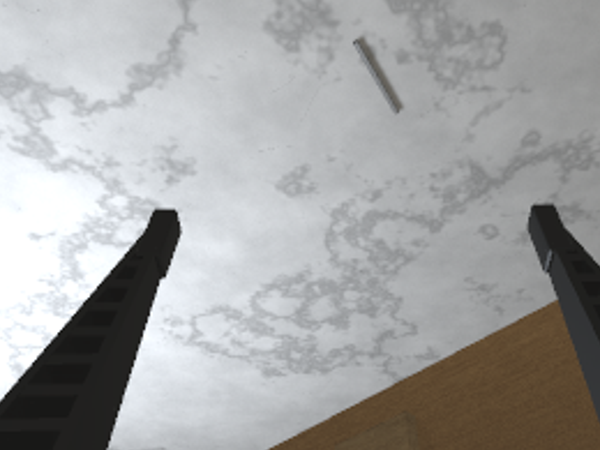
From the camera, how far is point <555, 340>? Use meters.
approx. 2.198 meters

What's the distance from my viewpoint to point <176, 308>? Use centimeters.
approx. 64.0 centimeters

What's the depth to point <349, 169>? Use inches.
approx. 19.0 inches

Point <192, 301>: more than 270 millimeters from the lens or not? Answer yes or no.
yes

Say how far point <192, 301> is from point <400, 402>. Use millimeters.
approx. 2163 millimeters

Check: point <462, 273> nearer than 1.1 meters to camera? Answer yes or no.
yes

